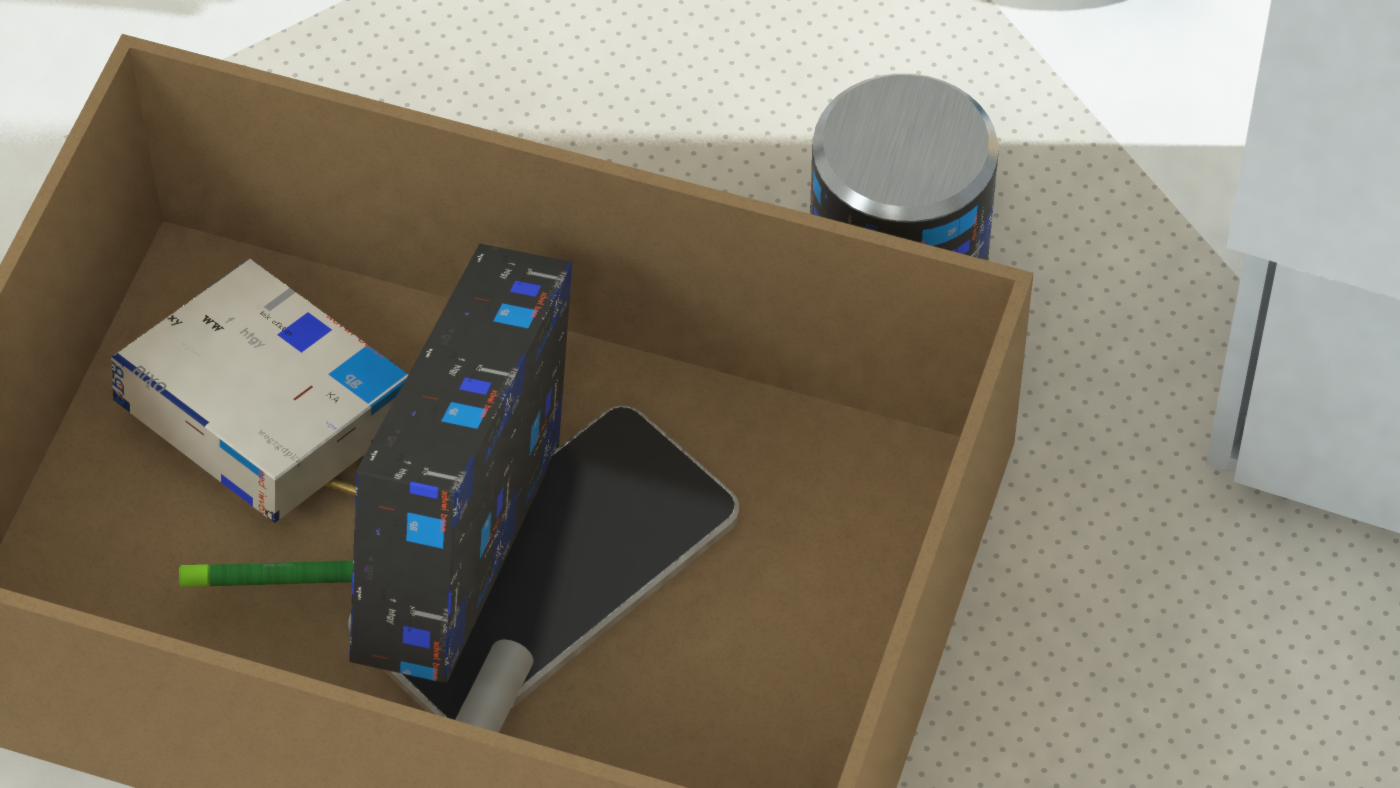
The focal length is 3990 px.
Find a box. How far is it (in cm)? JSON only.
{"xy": [258, 388], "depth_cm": 160.5}
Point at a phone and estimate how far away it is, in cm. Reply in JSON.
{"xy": [589, 550], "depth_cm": 159.6}
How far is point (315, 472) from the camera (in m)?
1.598
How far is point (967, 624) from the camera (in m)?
1.589
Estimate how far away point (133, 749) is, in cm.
152.2
